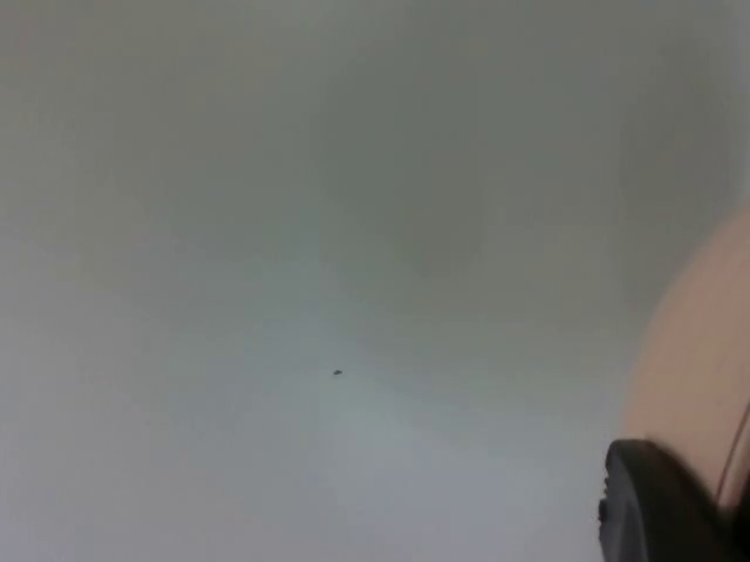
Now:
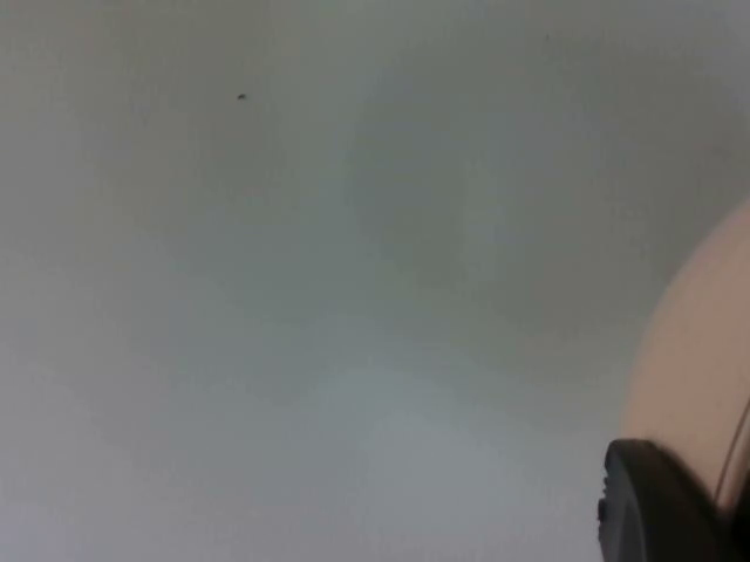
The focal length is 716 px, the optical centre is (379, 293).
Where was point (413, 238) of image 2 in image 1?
[500, 503]
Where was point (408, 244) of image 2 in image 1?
[495, 509]
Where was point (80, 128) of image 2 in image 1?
[164, 417]
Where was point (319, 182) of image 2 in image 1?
[409, 454]
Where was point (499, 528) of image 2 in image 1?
out of view
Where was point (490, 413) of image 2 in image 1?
out of view
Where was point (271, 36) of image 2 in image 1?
[368, 315]
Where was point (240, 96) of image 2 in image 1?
[334, 375]
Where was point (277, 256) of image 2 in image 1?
[364, 530]
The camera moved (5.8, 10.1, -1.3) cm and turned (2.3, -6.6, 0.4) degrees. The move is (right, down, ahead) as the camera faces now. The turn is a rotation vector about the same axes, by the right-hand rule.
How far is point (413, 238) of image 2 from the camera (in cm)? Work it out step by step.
Same point in image 1: (500, 503)
Lens distortion: small
With the camera's turn undone = (500, 503) rotated by (-2.3, 6.6, -0.4) degrees = (591, 540)
Parallax in y = 540 - 238 = 302 px
Pixels from centre = 540 - 293 = 247 px
Depth = (focal length * move down - pixels from centre * move ahead) / parallax = (716 * 10.1 - 247 * (-1.3)) / 302 = (7231.6 - (-321.1)) / 302 = 7552.7 / 302 = 25.0 cm
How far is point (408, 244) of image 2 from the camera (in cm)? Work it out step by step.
Same point in image 1: (495, 509)
Lens distortion: small
With the camera's turn undone = (495, 509) rotated by (-2.3, 6.6, -0.4) degrees = (585, 546)
Parallax in y = 546 - 244 = 302 px
Pixels from centre = 546 - 293 = 253 px
Depth = (focal length * move down - pixels from centre * move ahead) / parallax = (716 * 10.1 - 253 * (-1.3)) / 302 = (7231.6 - (-328.9)) / 302 = 7560.5 / 302 = 25.0 cm
